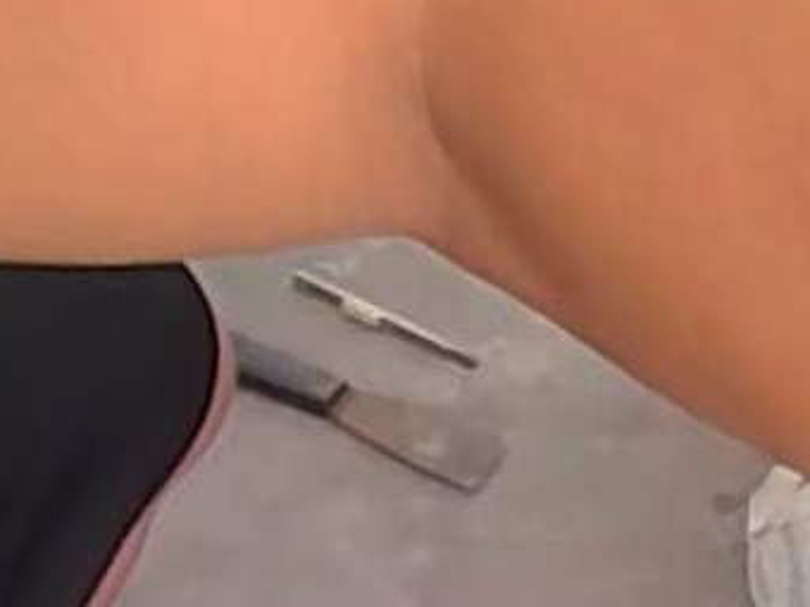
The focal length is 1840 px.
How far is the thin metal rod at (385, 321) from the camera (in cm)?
116.7
